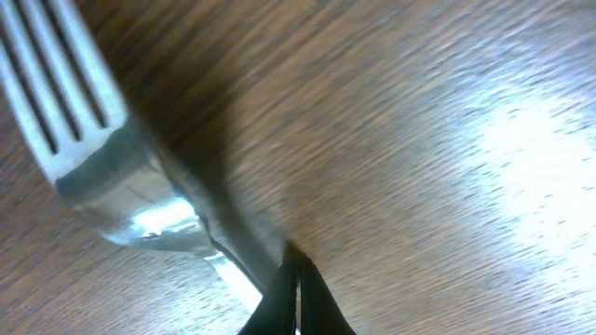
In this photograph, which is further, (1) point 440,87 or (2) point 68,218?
(2) point 68,218

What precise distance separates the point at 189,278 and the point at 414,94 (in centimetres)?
8.7

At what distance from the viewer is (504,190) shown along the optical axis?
7.8cm

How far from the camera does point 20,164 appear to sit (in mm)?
78

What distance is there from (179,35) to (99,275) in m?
0.084

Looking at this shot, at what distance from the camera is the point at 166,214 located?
6.9 cm

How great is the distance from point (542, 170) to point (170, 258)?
0.106 metres

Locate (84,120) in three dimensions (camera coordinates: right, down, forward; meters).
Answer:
(-0.043, -0.009, 0.061)

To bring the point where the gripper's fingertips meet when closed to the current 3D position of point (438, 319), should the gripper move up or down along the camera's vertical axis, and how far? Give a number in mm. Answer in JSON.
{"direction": "down", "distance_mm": 19}

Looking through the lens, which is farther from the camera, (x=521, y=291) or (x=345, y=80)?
(x=521, y=291)

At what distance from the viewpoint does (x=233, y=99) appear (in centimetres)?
6.8

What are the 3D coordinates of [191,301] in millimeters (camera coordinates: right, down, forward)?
(-36, 47, 105)

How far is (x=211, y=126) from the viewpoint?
71 mm

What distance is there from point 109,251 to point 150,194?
0.143ft

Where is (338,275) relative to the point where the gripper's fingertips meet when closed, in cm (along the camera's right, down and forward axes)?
(1.4, 0.0, 0.1)

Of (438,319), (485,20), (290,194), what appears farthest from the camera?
(438,319)

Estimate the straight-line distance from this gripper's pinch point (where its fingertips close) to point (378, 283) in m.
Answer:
0.027

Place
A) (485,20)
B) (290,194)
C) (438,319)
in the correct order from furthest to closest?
1. (438,319)
2. (290,194)
3. (485,20)

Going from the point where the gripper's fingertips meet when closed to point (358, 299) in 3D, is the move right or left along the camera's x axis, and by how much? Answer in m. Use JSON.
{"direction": "right", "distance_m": 0.021}

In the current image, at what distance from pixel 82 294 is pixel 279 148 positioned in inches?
3.59

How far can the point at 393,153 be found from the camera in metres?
0.073

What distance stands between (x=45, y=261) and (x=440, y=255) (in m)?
0.124

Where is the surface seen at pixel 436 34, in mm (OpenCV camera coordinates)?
(28, -26, 60)

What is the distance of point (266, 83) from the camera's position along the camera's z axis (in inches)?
2.59

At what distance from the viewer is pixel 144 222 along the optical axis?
0.226ft

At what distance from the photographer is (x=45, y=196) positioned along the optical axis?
0.083 metres

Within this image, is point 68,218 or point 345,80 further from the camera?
point 68,218
